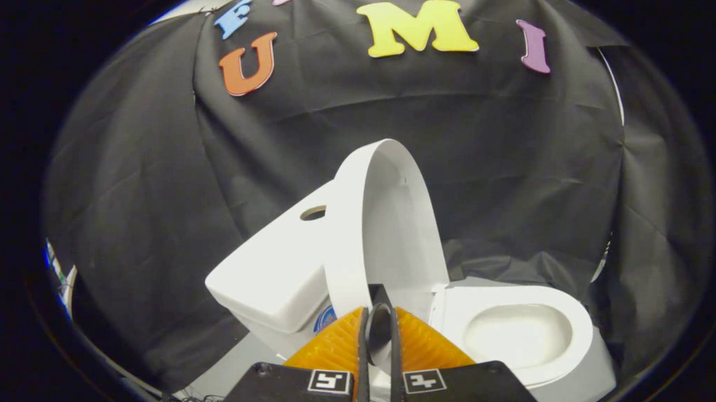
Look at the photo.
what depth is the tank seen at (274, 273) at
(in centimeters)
21 centimeters

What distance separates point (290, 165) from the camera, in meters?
0.95 meters

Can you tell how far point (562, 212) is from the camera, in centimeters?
74 centimeters

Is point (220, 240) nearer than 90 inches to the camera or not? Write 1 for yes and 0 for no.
1

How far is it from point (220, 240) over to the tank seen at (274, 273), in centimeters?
103 centimeters

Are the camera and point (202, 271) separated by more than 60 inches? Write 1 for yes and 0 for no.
0

